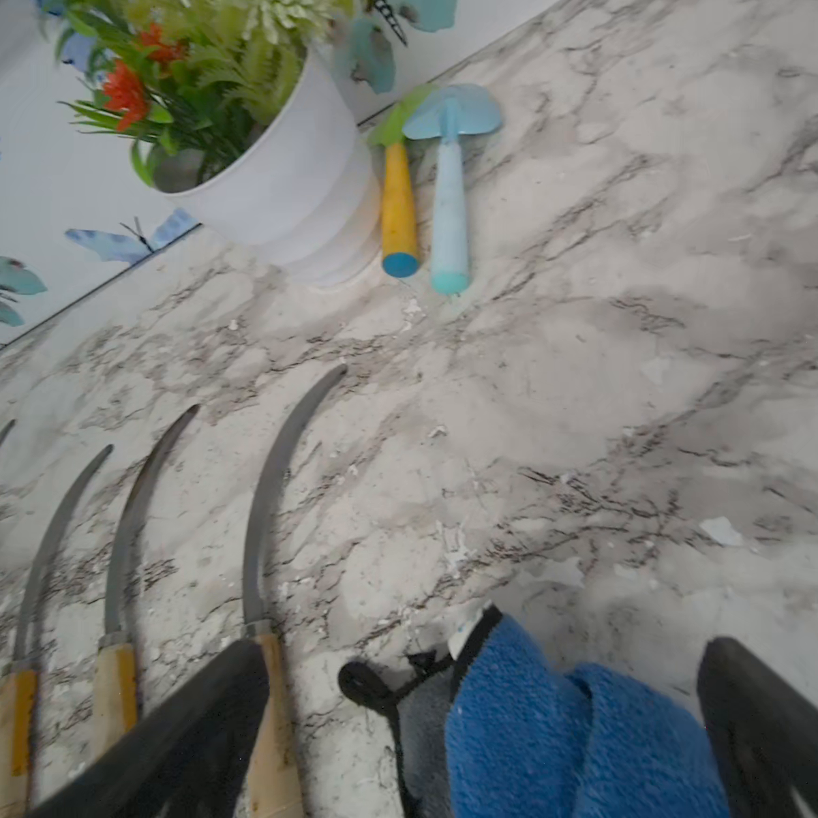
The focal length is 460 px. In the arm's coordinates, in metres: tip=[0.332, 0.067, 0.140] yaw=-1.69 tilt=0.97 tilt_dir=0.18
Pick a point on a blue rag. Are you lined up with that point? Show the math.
Blue rag: pixel (577, 745)
Going straight down, the gripper lands at: (597, 657)
Gap right in the picture ~ 0.001 m
Gap up in the picture ~ -0.022 m
Picture right, in the arm's axes = (cos(yaw), sin(yaw)) = (cos(-1.69), sin(-1.69)) = (-0.119, -0.993)
Picture up, in the arm's axes = (-sin(yaw), cos(yaw)) = (0.993, -0.119)
Move = gap right * picture right + gap up * picture up = 0.001 * (-0.119, -0.993) + (-0.022) * (0.993, -0.119) = (-0.022, 0.002) m
New position = tip + move = (0.332, 0.067) + (-0.022, 0.002) = (0.310, 0.069) m
Distance to move = sqrt((-0.022)**2 + 0.002**2) = 0.022 m
Lined up (within 0.02 m)? 0.022 >= 0.02, so no
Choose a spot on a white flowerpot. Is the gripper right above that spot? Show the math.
White flowerpot: pixel (291, 202)
Going straight down, the gripper lands at: (597, 657)
Gap right in the picture ~ -0.140 m
Gap up in the picture ~ 0.224 m
Picture right, in the arm's axes = (cos(yaw), sin(yaw)) = (cos(-1.69), sin(-1.69)) = (-0.119, -0.993)
Picture up, in the arm's axes = (-sin(yaw), cos(yaw)) = (0.993, -0.119)
Move = gap right * picture right + gap up * picture up = -0.140 * (-0.119, -0.993) + 0.224 * (0.993, -0.119) = (0.239, 0.112) m
New position = tip + move = (0.332, 0.067) + (0.239, 0.112) = (0.571, 0.179) m
Distance to move = sqrt(0.239**2 + 0.112**2) = 0.264 m
Lined up (within 0.02 m)? 0.264 >= 0.02, so no
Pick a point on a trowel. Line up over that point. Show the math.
Trowel: pixel (386, 138)
Going straight down, the gripper lands at: (597, 657)
Gap right in the picture ~ -0.120 m
Gap up in the picture ~ 0.337 m
Picture right, in the arm's axes = (cos(yaw), sin(yaw)) = (cos(-1.69), sin(-1.69)) = (-0.119, -0.993)
Picture up, in the arm's axes = (-sin(yaw), cos(yaw)) = (0.993, -0.119)
Move = gap right * picture right + gap up * picture up = -0.120 * (-0.119, -0.993) + 0.337 * (0.993, -0.119) = (0.349, 0.079) m
New position = tip + move = (0.332, 0.067) + (0.349, 0.079) = (0.681, 0.146) m
Distance to move = sqrt(0.349**2 + 0.079**2) = 0.358 m
Lined up before the move (within 0.02 m)? 0.358 >= 0.02, so no
